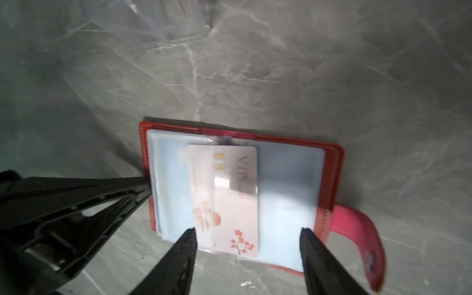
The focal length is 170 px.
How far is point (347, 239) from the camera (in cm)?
12.1
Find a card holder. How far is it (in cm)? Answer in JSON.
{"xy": [334, 165], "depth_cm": 11.1}
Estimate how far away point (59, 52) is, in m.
0.149
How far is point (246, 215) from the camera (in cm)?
13.3
